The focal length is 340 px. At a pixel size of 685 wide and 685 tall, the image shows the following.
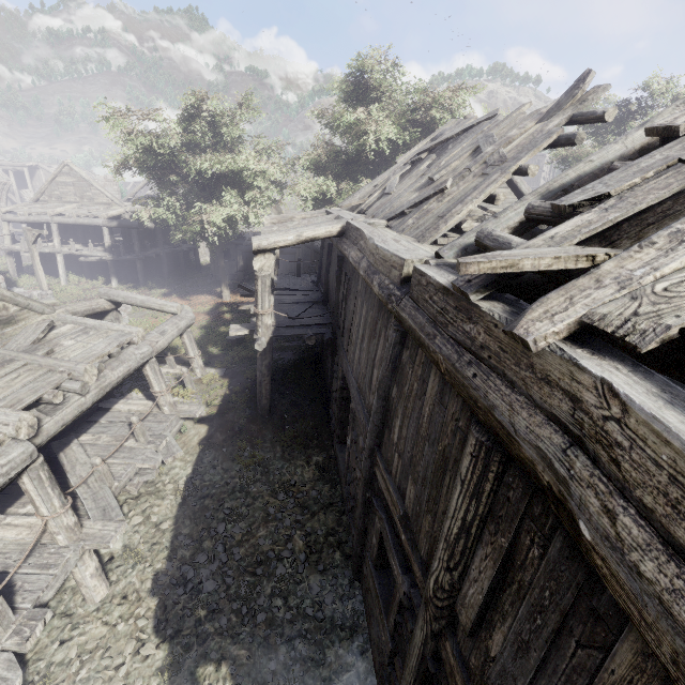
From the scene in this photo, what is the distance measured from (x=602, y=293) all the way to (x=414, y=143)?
60.9 feet

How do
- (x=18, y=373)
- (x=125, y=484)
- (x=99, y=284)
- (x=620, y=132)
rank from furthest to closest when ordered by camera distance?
1. (x=99, y=284)
2. (x=620, y=132)
3. (x=125, y=484)
4. (x=18, y=373)

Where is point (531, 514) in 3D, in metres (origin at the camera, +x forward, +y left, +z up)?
(2.24, -1.23, -1.12)

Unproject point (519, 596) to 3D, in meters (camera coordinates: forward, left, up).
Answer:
(2.32, -1.20, -1.72)

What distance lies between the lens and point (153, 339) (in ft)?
31.9

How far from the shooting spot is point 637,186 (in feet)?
9.60

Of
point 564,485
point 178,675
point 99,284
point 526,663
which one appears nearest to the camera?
point 564,485

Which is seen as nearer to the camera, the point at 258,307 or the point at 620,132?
the point at 258,307

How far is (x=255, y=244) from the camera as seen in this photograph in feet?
27.6

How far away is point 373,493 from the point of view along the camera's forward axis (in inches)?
225

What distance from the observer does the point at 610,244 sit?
8.27 feet

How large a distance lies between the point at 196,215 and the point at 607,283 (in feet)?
59.1

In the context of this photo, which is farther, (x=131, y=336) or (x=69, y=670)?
(x=131, y=336)

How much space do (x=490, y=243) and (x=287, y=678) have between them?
772 centimetres

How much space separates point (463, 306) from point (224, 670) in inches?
298

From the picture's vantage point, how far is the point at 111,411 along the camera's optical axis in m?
10.2

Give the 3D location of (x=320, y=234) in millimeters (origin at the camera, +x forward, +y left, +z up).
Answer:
(8586, 550, 2697)

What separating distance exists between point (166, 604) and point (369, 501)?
193 inches

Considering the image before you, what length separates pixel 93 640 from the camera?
252 inches

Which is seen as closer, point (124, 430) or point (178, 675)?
point (178, 675)

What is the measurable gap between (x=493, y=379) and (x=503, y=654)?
6.27 feet

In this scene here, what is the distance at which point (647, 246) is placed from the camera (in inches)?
88.7

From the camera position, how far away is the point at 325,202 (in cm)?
1848
